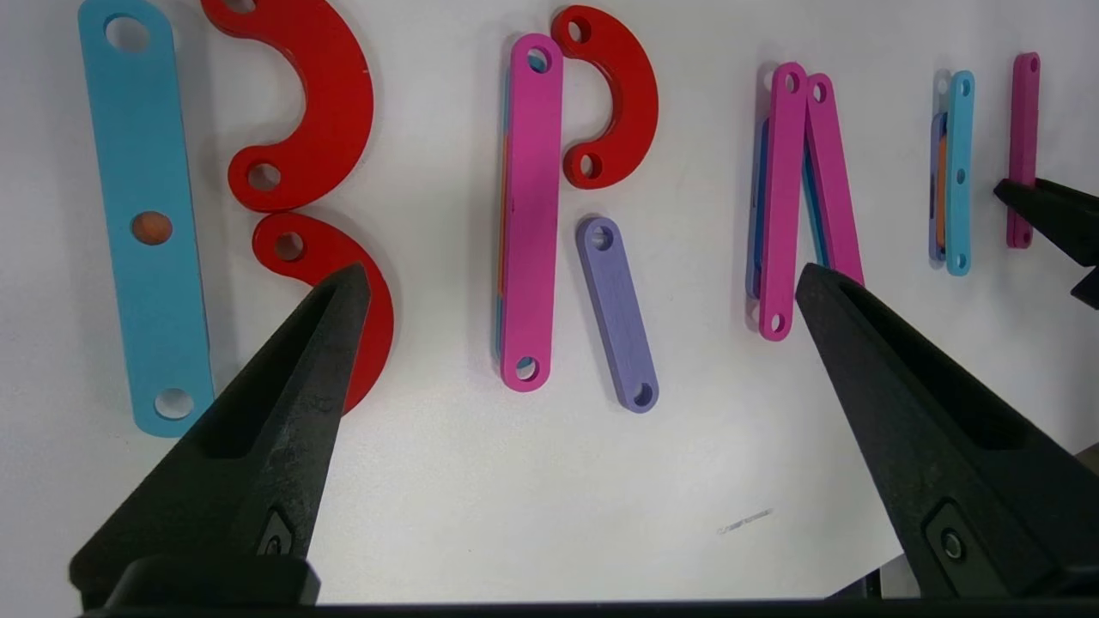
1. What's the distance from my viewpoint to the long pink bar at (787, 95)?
Around 25.5 cm.
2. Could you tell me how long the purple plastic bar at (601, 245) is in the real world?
It measures roughly 8.6 cm.
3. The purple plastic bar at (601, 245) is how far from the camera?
22.9 cm.
